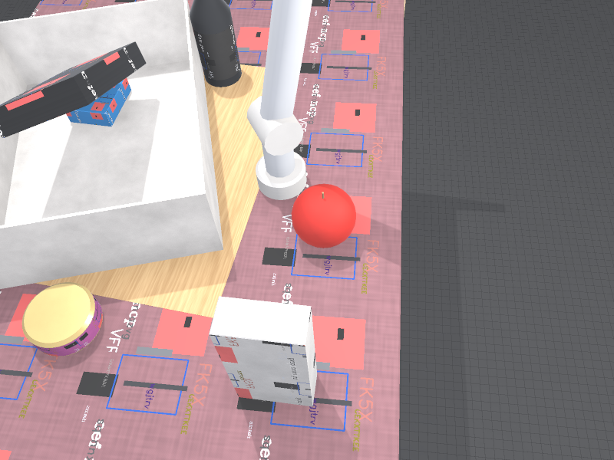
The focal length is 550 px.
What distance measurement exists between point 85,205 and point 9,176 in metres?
0.133

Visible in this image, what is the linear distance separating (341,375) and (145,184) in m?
0.394

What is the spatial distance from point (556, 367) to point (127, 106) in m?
1.141

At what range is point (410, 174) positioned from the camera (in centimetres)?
171.0

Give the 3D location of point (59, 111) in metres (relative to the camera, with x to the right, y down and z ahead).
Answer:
(-0.294, -0.141, 0.655)

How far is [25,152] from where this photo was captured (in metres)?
0.841

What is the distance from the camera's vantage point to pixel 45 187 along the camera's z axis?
79.9cm

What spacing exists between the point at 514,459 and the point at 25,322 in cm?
106.9

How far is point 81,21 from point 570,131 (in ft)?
4.972

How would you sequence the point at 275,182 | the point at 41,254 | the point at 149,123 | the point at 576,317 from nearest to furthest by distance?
the point at 41,254
the point at 275,182
the point at 149,123
the point at 576,317

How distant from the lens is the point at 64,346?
0.631 meters

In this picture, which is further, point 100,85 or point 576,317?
point 576,317

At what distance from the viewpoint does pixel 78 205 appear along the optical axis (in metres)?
0.778

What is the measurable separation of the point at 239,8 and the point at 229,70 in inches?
8.36

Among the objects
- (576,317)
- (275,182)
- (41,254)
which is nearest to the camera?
(41,254)

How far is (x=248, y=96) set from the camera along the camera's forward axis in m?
0.893

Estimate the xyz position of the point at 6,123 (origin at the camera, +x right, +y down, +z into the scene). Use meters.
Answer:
(-0.363, -0.128, 0.666)

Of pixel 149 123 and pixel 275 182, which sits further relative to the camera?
pixel 149 123

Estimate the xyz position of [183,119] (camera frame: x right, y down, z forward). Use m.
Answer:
(-0.194, -0.173, 0.864)

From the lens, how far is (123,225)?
648 millimetres

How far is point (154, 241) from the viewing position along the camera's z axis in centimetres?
68.5

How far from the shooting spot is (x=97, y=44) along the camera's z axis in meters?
0.890

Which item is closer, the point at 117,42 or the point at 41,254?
the point at 41,254
